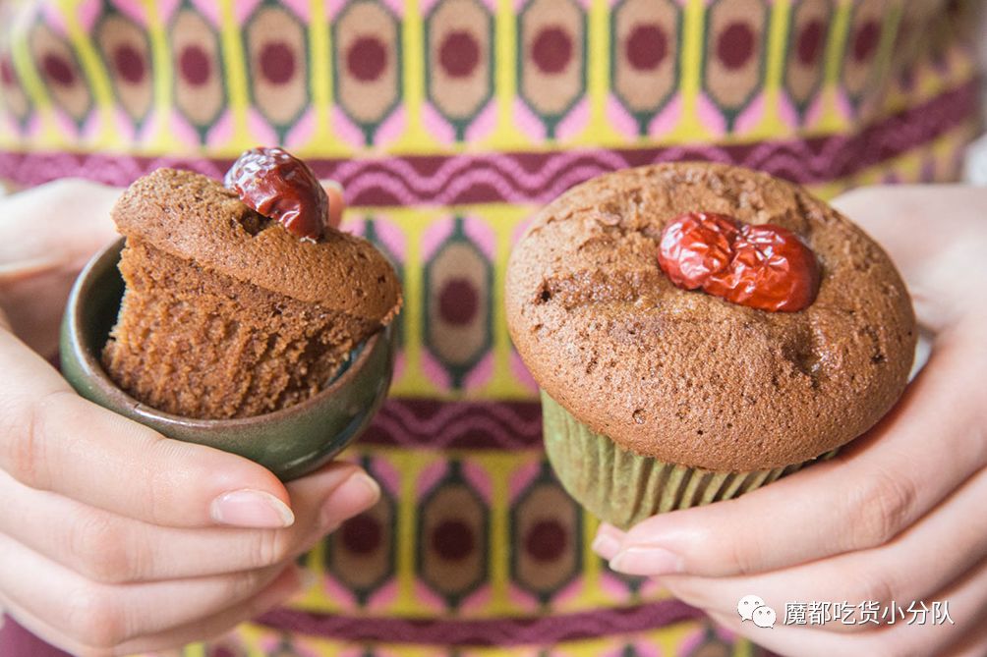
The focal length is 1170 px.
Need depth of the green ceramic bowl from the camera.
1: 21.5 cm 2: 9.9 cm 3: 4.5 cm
1: 21.5 cm
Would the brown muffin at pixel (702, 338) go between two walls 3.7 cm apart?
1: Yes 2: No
2: No
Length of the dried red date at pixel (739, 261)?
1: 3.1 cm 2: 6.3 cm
1: 3.1 cm
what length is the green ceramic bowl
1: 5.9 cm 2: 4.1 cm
1: 5.9 cm
